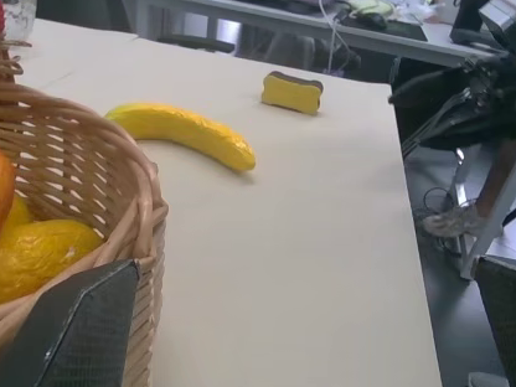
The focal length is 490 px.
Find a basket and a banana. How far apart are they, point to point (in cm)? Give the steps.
Basket: at (82, 169), depth ≈ 24.2 cm
Banana: at (145, 119), depth ≈ 43.8 cm
Gap across the image ≈ 7.2 cm
Depth gap = 43.8 - 24.2 = 19.6 cm
Straight-line distance = √(gap across the image² + depth gap²) = √(7.2² + 19.6²) = 20.9 cm
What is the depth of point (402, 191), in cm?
44.8
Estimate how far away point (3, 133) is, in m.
0.250
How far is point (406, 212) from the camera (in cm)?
41.8
